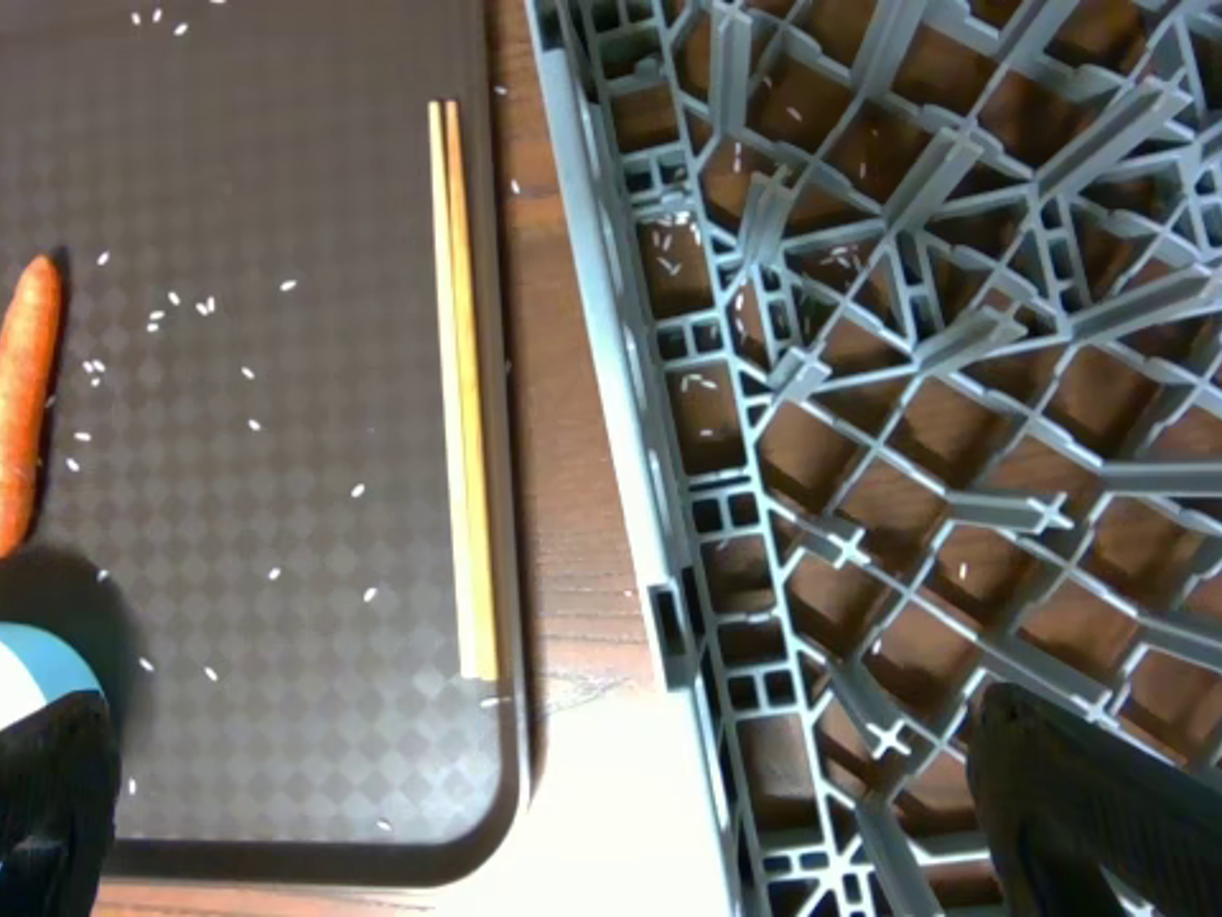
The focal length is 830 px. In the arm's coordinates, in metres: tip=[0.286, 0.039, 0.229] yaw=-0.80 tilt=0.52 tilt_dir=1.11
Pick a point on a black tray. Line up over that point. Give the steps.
Black tray: pixel (210, 151)
Where the gripper would land: (644, 610)
Gap right in the picture ≈ -0.202 m
Gap up in the picture ≈ 0.188 m
Picture right, in the arm's axes = (cos(yaw), sin(yaw)) = (cos(-0.80), sin(-0.80)) = (0.697, -0.717)
Picture up, in the arm's axes = (-sin(yaw), cos(yaw)) = (0.717, 0.697)
Move = gap right * picture right + gap up * picture up = -0.202 * (0.697, -0.717) + 0.188 * (0.717, 0.697) = (-0.006, 0.276) m
New position = tip + move = (0.286, 0.039) + (-0.006, 0.276) = (0.280, 0.315) m
Distance to move = sqrt((-0.006)^2 + 0.276^2) = 0.276 m
Lined up before moving (within 0.02 m)? 0.276 >= 0.02, so no
